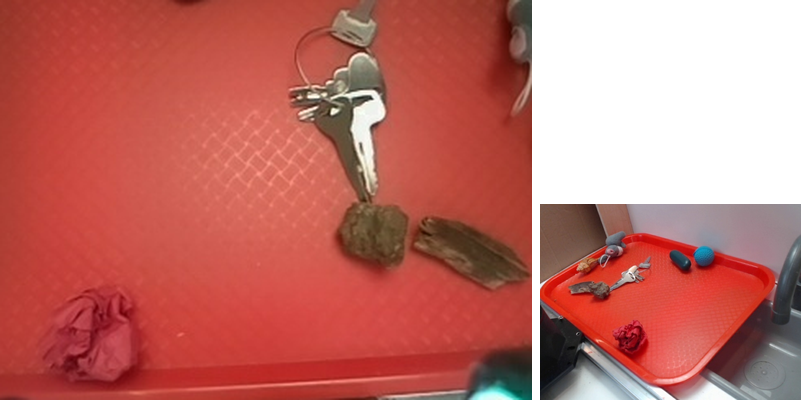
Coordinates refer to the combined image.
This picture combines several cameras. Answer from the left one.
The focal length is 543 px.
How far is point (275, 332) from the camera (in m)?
0.298
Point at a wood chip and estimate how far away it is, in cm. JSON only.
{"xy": [470, 253], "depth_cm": 28.7}
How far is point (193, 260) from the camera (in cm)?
30.1
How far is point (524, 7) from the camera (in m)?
0.291
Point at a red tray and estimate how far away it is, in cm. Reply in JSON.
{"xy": [72, 137], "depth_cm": 30.7}
